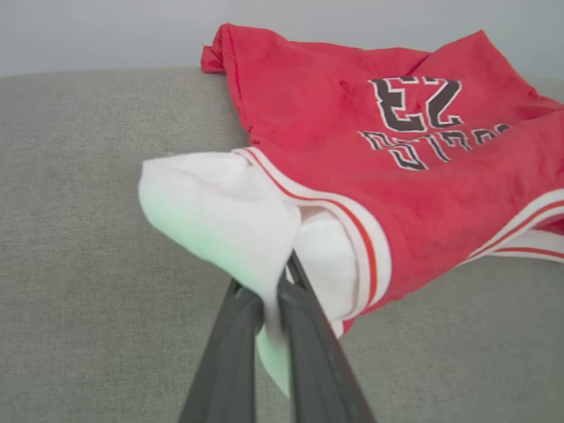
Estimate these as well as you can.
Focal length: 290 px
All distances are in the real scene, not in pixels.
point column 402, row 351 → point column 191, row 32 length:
38.9 centimeters.
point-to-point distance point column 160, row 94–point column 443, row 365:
32.1 centimeters.
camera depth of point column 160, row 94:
26.7 centimeters.
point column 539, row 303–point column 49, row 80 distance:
47.5 centimeters.
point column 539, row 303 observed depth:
22.2 centimeters.
